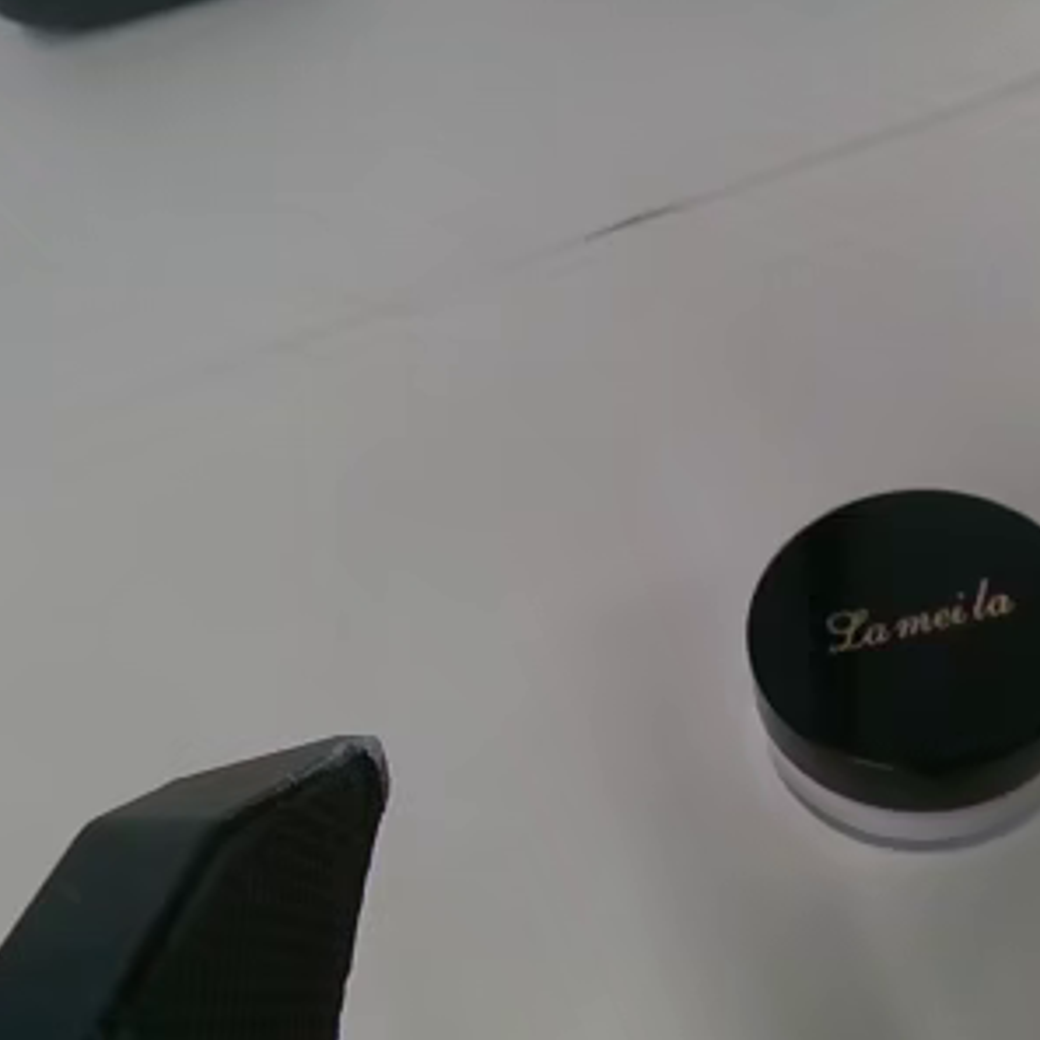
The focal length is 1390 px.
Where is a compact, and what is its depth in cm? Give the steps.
Pixel: (922, 628)
Edge pixels: (922, 491), (922, 845)
Size in pixels = 845 - 491 = 354 px
Physical size: about 5.6 cm
Depth = focal length * physical size / size in pixels = 1390 * 5.6 / 354 = 22.0 cm
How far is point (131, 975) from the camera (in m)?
0.06
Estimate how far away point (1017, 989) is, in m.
0.20
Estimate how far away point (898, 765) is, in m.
0.20
